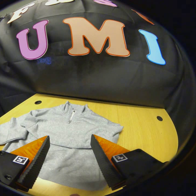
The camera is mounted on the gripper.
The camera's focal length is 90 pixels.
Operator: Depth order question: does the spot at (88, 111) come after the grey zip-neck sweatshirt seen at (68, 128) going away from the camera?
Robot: Yes.
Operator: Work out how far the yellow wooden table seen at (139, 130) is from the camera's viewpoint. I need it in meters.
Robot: That's 0.364 meters.
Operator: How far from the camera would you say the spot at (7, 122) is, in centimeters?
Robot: About 24.0 centimeters.
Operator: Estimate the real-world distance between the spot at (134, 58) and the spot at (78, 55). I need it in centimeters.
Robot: Looks like 33.2 centimeters.
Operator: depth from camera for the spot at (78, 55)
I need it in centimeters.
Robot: It's about 43.8 centimeters away.
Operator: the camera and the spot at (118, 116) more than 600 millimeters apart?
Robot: No.
